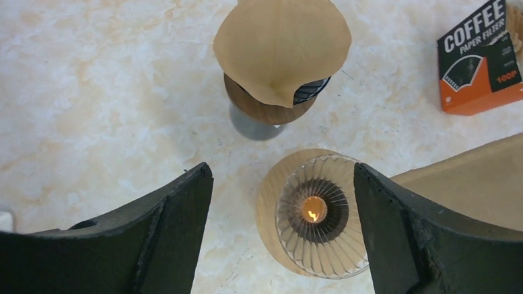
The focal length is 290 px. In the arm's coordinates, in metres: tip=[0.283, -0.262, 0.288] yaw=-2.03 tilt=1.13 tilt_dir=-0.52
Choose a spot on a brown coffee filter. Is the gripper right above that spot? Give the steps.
Brown coffee filter: pixel (283, 42)
Spot straight below the gripper: (263, 188)
Offset right in the image ≈ 0.013 m
Offset up in the image ≈ 0.136 m
Image right, in the arm's axes = (cos(yaw), sin(yaw)) = (cos(-2.03), sin(-2.03)) = (-0.443, -0.896)
Image up, in the arm's axes = (-sin(yaw), cos(yaw)) = (0.896, -0.443)
Move = offset right × image right + offset up × image up = 0.013 × (-0.443, -0.896) + 0.136 × (0.896, -0.443) = (0.116, -0.072) m
Goal = tip + move = (0.283, -0.262) + (0.116, -0.072) = (0.399, -0.334) m
Distance to move = √(0.116² + (-0.072)²) = 0.137 m
Lined up (within 0.02 m)? 0.137 ≥ 0.02, so no
